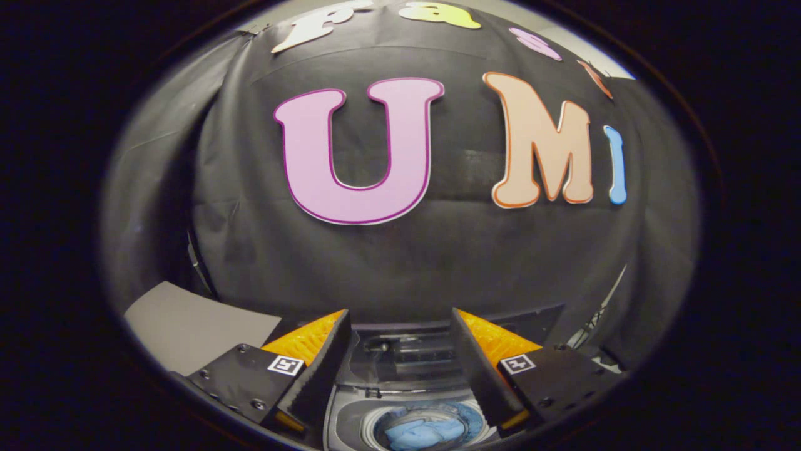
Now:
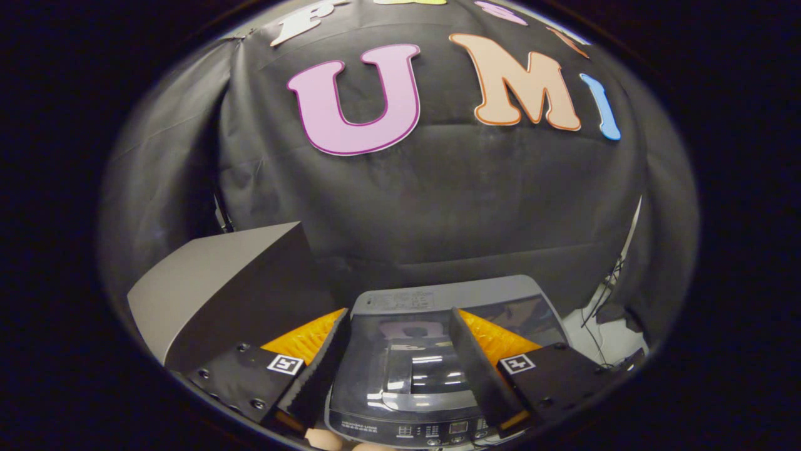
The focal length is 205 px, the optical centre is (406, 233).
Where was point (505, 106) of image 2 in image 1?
[526, 183]
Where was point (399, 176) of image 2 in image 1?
[392, 254]
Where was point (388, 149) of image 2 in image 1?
[384, 224]
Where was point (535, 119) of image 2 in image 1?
[553, 195]
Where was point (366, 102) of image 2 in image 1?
[364, 157]
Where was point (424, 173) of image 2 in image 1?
[420, 253]
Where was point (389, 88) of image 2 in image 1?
[396, 142]
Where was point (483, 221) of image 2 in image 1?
[473, 301]
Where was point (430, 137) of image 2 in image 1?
[435, 214]
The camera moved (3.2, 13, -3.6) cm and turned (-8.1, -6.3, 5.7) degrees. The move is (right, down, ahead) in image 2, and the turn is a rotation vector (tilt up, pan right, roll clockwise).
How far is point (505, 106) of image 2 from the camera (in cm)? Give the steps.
Match in image 1: (526, 183)
Lens distortion: too large to triangulate
Depth by eye ≈ 30.0 cm
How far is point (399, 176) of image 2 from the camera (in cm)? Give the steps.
Match in image 1: (392, 254)
Lens distortion: too large to triangulate
Depth by eye ≈ 42.2 cm
